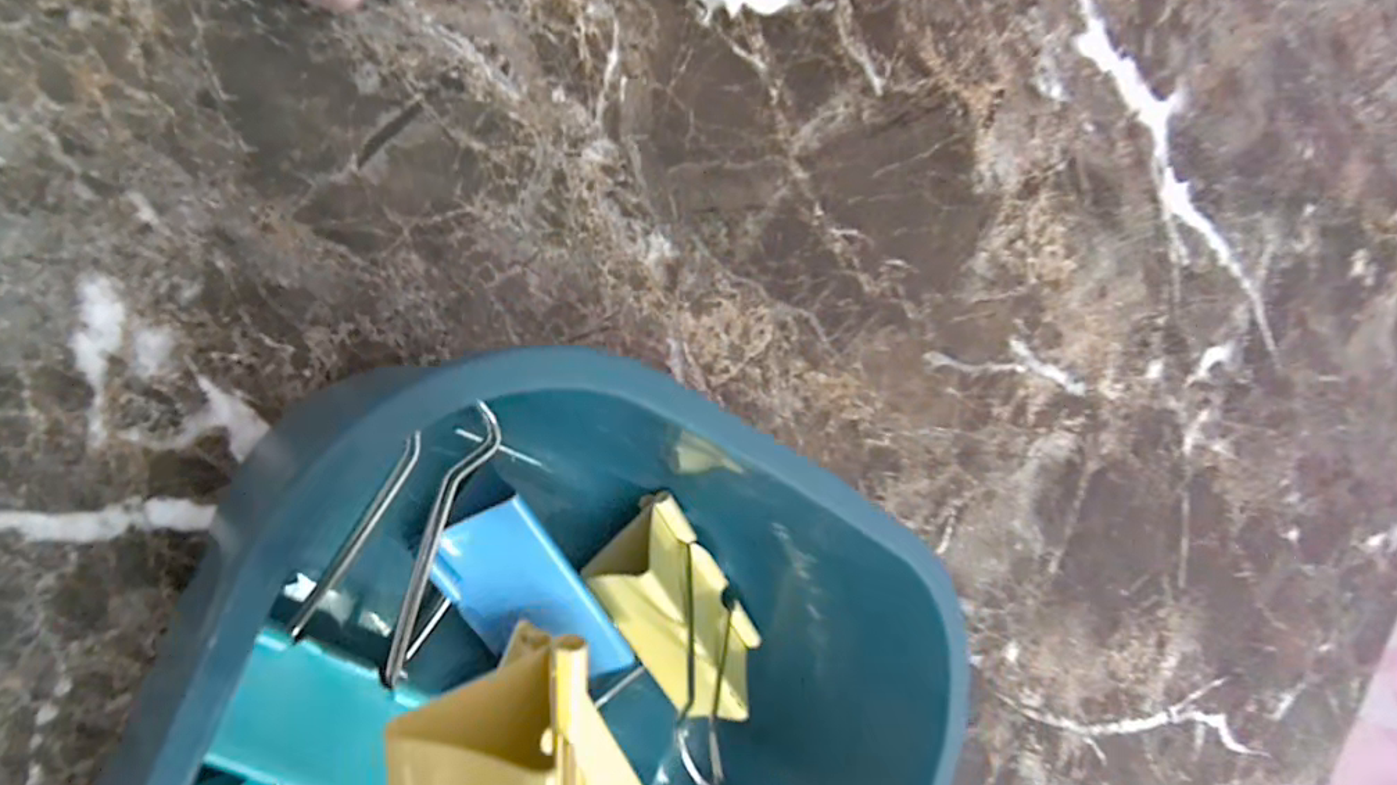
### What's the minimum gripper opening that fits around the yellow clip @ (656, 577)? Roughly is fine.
3 centimeters, roughly.

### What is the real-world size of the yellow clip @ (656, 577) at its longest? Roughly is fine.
Looks like 5 centimeters.

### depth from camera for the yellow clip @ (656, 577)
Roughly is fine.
The yellow clip @ (656, 577) sits about 21 centimeters away.

